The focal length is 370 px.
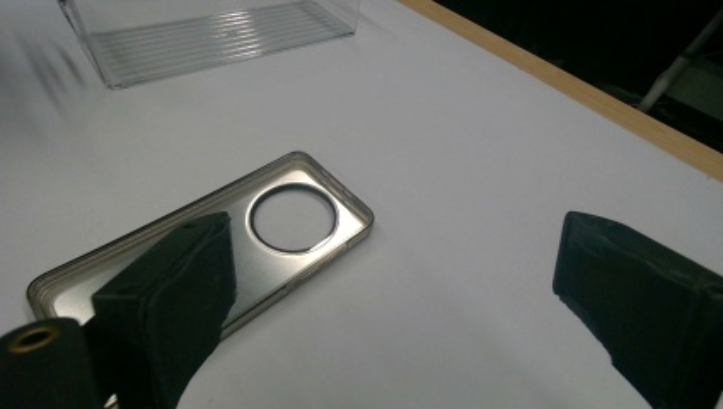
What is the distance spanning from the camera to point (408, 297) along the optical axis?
0.207 m

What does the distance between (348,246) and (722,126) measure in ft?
6.746

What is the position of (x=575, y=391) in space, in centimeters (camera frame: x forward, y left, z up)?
(18.4, -10.7, -9.4)

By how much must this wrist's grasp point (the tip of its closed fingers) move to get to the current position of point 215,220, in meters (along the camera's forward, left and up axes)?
(-0.028, 0.042, 0.003)

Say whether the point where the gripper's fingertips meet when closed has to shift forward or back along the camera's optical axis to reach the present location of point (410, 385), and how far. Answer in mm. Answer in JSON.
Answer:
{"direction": "forward", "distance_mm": 64}

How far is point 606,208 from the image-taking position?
10.80 inches

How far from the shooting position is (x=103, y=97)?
285mm

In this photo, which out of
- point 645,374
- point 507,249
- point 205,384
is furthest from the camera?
point 507,249

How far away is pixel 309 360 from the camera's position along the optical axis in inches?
7.03

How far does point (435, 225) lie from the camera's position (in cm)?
24.3

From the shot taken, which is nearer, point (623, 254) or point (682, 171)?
point (623, 254)

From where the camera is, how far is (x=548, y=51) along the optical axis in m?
1.892

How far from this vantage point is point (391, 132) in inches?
11.92

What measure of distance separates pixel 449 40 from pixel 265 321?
1.249ft

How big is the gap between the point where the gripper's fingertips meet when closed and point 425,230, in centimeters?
13.2

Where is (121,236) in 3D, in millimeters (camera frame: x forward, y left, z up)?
(210, 136, -18)

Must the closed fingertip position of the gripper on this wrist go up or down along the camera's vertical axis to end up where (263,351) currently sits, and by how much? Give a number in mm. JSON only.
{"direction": "down", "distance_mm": 65}

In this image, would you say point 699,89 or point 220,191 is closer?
point 220,191

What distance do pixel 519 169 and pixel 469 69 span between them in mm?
152

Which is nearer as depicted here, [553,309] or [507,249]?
[553,309]

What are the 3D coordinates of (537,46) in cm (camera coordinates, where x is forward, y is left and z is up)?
(171.2, -82.4, 73.2)

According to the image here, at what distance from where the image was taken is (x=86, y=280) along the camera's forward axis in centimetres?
19.1

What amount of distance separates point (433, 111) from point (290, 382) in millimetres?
249

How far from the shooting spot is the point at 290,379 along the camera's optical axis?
0.564 ft

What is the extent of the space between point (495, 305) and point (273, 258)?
129 millimetres

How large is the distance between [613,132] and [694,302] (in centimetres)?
34.8

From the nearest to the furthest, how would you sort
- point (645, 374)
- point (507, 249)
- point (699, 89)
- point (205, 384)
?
point (645, 374) → point (205, 384) → point (507, 249) → point (699, 89)
